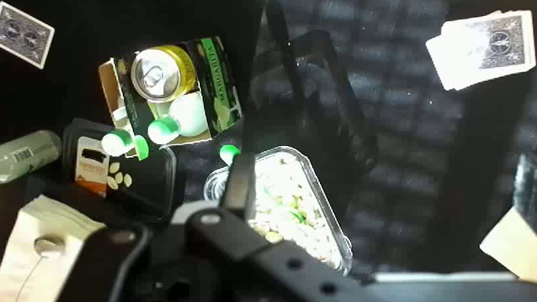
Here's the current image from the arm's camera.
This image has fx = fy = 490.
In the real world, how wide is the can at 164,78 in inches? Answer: 2.5
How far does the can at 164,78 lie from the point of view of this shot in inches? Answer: 19.6
